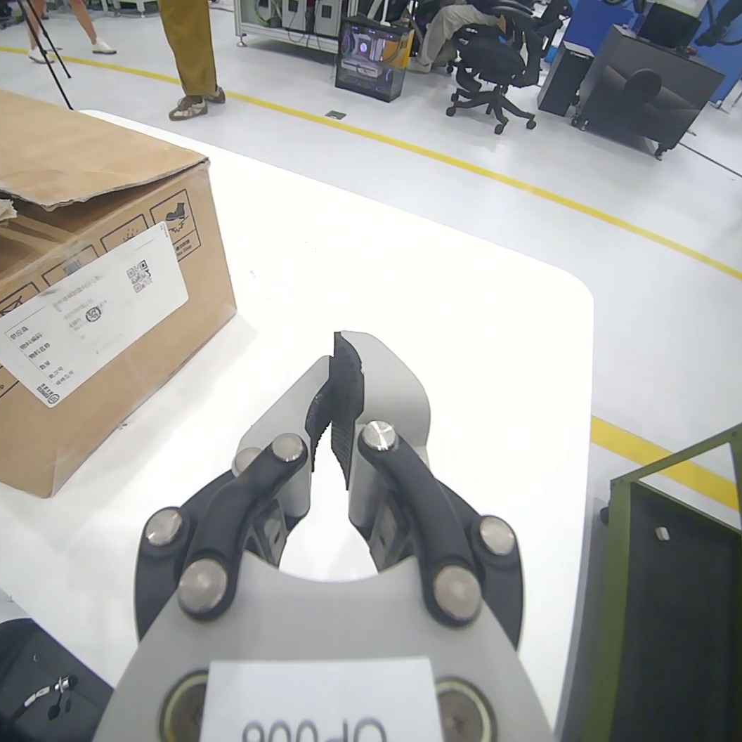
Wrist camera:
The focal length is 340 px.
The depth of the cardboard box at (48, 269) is 18.1 cm.
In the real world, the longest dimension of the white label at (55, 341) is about 12.7 cm.
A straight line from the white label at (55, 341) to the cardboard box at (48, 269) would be 4.7 cm long.
